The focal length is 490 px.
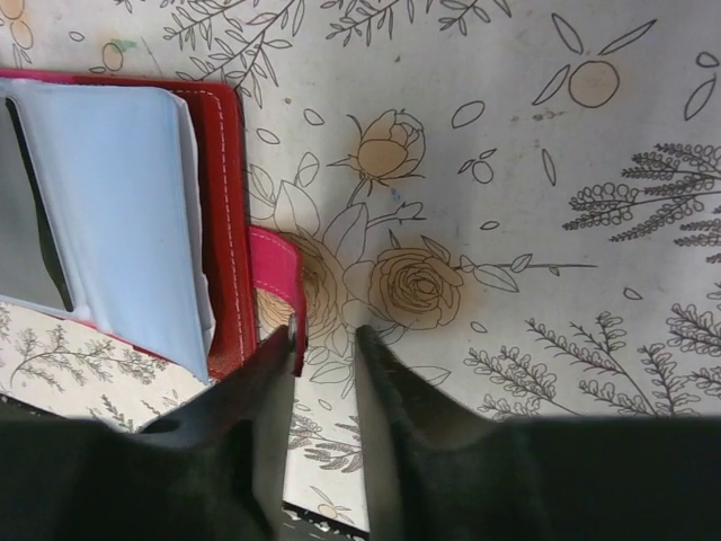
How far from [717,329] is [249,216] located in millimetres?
123

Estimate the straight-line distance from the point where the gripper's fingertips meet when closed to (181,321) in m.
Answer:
0.049

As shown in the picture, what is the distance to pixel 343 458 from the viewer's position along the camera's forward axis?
0.181 metres

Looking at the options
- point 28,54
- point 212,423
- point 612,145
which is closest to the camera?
point 212,423

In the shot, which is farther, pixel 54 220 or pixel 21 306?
pixel 21 306

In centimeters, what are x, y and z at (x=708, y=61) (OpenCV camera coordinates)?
(6.4, -3.9, 9.5)

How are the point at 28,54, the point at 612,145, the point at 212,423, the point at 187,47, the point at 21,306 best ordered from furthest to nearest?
the point at 21,306
the point at 28,54
the point at 187,47
the point at 612,145
the point at 212,423

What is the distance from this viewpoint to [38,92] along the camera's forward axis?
14.7 cm

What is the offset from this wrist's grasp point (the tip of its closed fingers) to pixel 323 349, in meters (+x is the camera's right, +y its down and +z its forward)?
(-0.001, 0.006, 0.013)

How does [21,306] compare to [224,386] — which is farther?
[21,306]

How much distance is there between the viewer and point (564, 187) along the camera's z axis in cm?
11.3

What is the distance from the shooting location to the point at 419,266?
0.444ft

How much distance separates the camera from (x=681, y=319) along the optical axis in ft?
0.382

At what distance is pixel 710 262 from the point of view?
109mm

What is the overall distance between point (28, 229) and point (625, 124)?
19.7cm

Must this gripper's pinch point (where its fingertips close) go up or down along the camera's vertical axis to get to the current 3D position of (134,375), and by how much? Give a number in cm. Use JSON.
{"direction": "down", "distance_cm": 2.7}

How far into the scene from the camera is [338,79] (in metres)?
0.121

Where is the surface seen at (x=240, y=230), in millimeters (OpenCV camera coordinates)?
(-37, -12, 146)

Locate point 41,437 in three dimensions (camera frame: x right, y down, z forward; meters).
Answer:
(-0.022, 0.012, 0.032)

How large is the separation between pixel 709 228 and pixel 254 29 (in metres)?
0.115

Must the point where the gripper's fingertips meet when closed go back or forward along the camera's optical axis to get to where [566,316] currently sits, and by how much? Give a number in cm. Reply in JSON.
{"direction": "back", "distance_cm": 2.3}

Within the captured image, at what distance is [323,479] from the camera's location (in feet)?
0.628

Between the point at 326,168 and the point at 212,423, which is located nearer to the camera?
the point at 212,423

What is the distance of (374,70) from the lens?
4.62 inches

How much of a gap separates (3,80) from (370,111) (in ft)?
0.417

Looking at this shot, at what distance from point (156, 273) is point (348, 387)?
74mm
